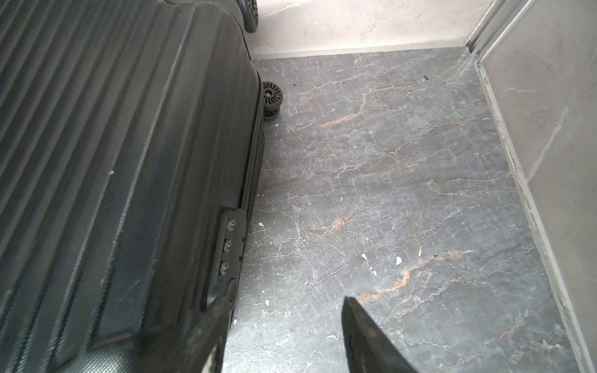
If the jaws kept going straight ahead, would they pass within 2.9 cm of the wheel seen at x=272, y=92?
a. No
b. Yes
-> a. No
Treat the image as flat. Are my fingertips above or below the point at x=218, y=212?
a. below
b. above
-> a. below
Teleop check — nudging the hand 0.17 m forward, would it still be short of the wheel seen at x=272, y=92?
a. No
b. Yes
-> b. Yes
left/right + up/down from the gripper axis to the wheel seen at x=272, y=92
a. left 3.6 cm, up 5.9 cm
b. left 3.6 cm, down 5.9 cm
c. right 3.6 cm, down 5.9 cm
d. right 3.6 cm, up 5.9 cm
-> a. left 3.6 cm, up 5.9 cm
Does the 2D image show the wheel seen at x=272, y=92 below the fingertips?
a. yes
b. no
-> b. no
